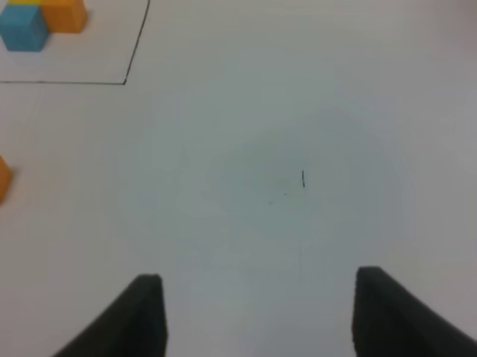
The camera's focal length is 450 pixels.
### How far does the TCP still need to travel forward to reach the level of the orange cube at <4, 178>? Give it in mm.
304 mm.

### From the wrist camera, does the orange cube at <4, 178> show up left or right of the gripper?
Left.

